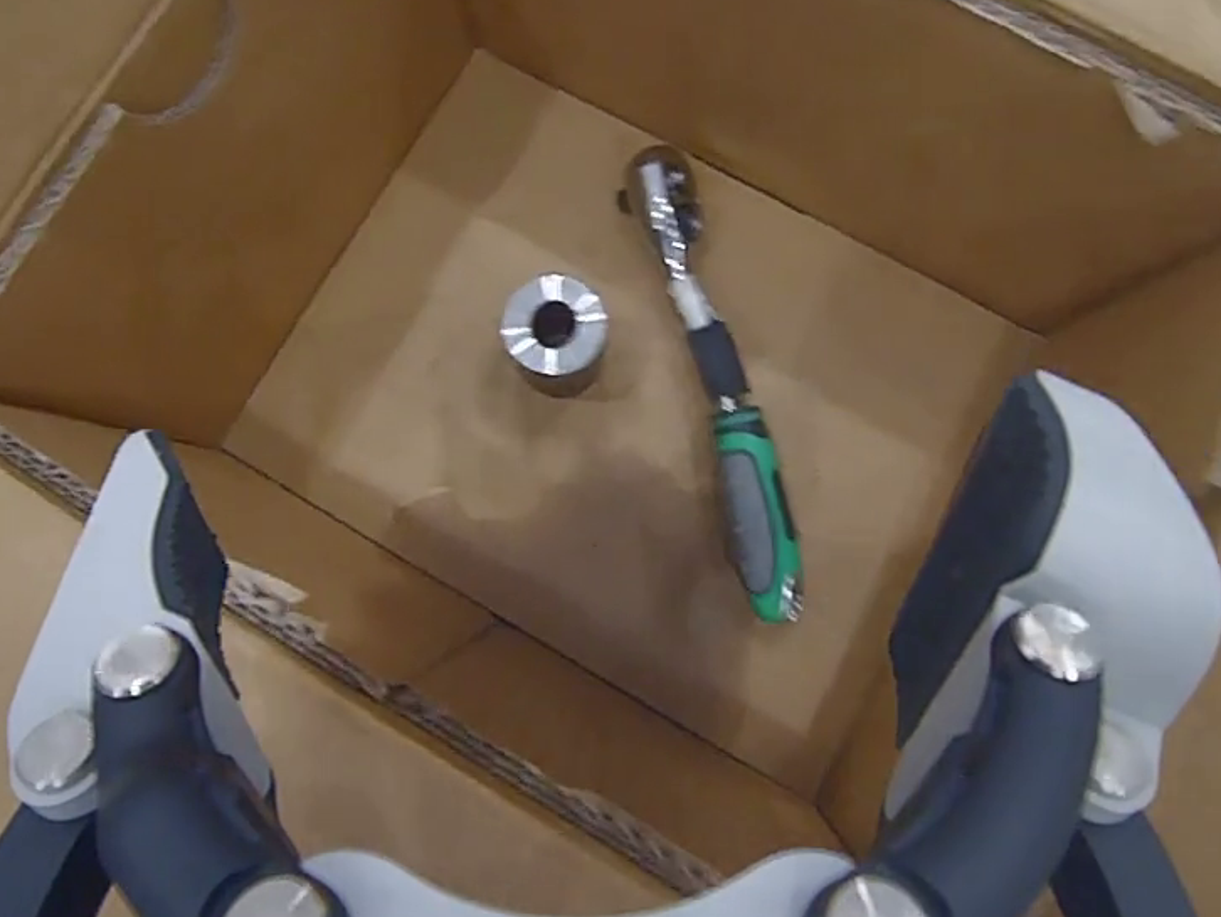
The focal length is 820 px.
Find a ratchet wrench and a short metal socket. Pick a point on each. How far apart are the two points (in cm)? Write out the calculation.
Ratchet wrench: pixel (722, 384), depth ~ 32.6 cm
Short metal socket: pixel (555, 333), depth ~ 31.9 cm
Offset across the image ~ 6.9 cm
Depth offset = 32.6 - 31.9 = 0.7 cm
Distance = sqrt(offset across the image**2 + depth offset**2) = sqrt(6.9**2 + 0.7**2) = 6.9 cm
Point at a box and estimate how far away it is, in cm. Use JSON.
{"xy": [269, 184], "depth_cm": 29.1}
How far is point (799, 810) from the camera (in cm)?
29.1
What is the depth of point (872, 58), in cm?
24.8
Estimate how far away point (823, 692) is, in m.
0.32
